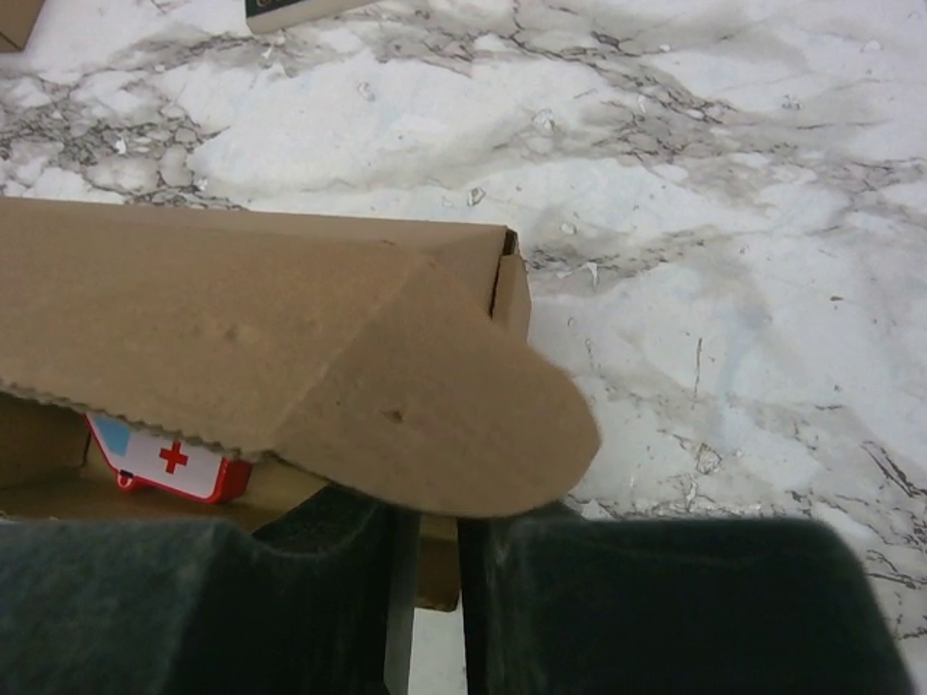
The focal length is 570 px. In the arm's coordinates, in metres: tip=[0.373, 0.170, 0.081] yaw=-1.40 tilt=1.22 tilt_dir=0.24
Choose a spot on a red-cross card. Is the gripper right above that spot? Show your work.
Red-cross card: pixel (167, 456)
Where the gripper would land: (440, 420)
Offset right in the picture ≈ -0.114 m
Offset up in the picture ≈ 0.000 m
Picture right, in the arm's axes = (cos(yaw), sin(yaw)) = (cos(-1.40), sin(-1.40)) = (0.170, -0.985)
Picture up, in the arm's axes = (-sin(yaw), cos(yaw)) = (0.985, 0.170)
Move = offset right × picture right + offset up × picture up = -0.114 × (0.170, -0.985) + 0.000 × (0.985, 0.170) = (-0.019, 0.112) m
New position = tip + move = (0.373, 0.170) + (-0.019, 0.112) = (0.354, 0.282) m
Length of the move = √((-0.019)² + 0.112²) = 0.114 m
Lined up (within 0.02 m)? 0.114 ≥ 0.02, so no
